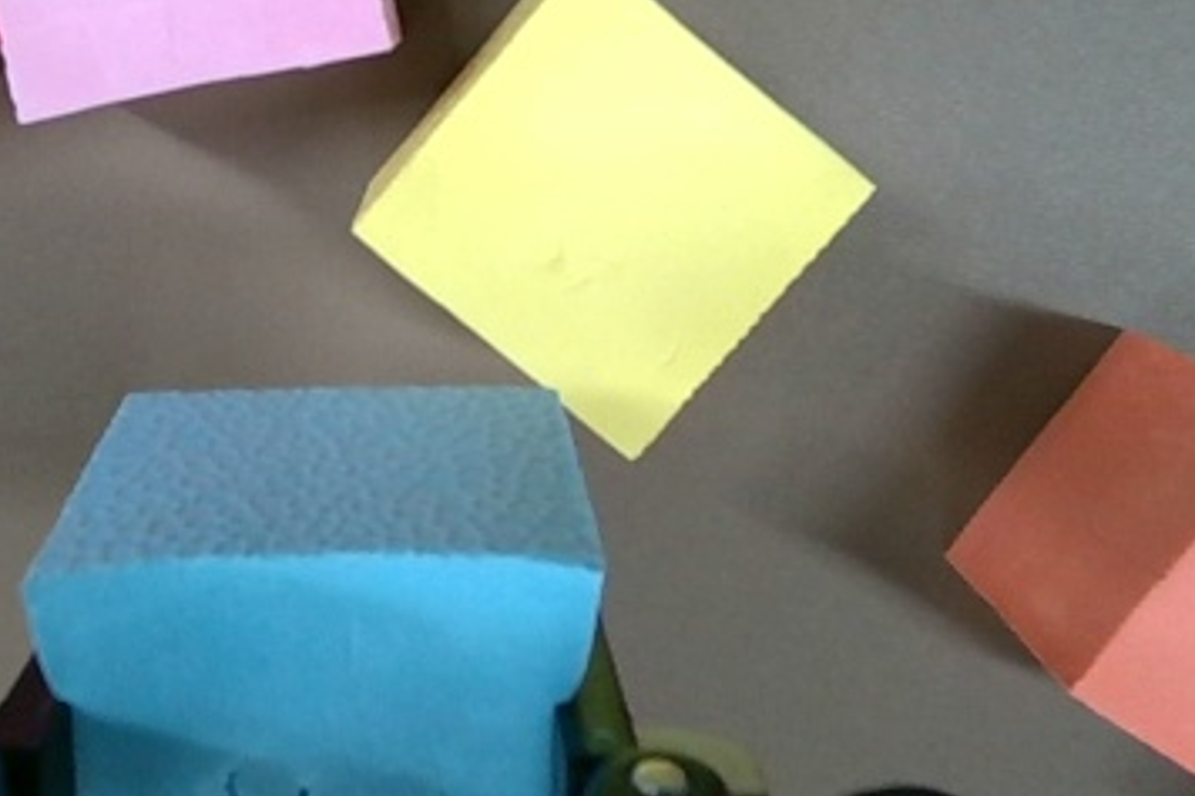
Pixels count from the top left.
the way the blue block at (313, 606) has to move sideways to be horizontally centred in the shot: right.
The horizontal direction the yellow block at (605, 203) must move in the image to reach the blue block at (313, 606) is left.
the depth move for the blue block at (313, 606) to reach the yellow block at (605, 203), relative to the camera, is farther
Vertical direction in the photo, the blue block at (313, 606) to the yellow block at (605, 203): up.
